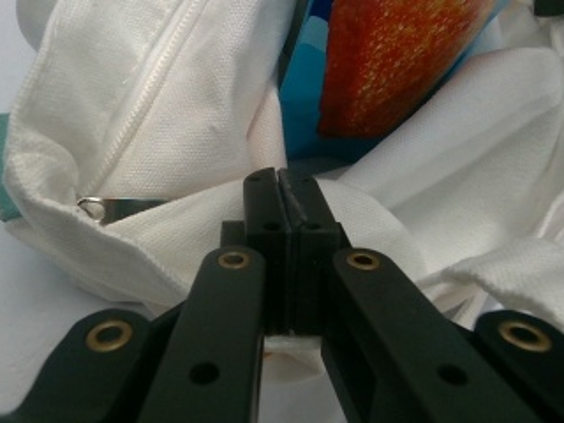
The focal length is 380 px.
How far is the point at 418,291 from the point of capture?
0.231 feet

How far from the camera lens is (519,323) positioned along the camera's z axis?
66 mm

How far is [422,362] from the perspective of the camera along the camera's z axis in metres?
0.055

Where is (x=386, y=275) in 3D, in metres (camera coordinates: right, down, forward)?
(0.020, 0.012, 0.075)

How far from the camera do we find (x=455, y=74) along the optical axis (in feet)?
0.542

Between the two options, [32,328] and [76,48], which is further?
[32,328]

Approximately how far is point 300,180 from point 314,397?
83 mm

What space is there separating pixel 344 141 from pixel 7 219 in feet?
0.444

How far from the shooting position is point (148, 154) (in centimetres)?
10.7

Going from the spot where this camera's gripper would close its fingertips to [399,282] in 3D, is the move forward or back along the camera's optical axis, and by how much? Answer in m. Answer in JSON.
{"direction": "back", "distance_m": 0.035}

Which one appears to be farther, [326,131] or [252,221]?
[326,131]

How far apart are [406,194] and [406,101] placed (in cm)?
3.9

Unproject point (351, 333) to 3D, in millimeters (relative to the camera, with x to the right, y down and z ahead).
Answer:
(13, 24, 76)

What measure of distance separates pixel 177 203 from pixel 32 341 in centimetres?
7.6

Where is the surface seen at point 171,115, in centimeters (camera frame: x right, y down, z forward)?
(-3.2, -2.8, 10.9)

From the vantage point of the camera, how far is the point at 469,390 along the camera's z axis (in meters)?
0.051

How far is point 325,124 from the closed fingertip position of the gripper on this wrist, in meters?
0.067

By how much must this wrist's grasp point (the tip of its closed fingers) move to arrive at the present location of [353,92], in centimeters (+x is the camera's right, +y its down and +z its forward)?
(3.1, -4.0, 3.8)

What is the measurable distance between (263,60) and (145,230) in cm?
6.9

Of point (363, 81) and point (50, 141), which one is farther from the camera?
point (363, 81)

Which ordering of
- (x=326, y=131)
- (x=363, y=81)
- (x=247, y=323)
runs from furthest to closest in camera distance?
(x=326, y=131) > (x=363, y=81) > (x=247, y=323)

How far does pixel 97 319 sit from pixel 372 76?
4.81 inches

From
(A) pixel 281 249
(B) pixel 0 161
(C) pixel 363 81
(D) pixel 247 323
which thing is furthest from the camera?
(C) pixel 363 81

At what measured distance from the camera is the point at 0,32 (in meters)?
0.186

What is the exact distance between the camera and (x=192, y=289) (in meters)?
0.068

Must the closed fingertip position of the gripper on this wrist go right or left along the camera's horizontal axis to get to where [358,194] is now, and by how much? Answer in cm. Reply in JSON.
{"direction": "right", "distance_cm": 3.2}

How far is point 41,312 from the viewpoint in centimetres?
13.1
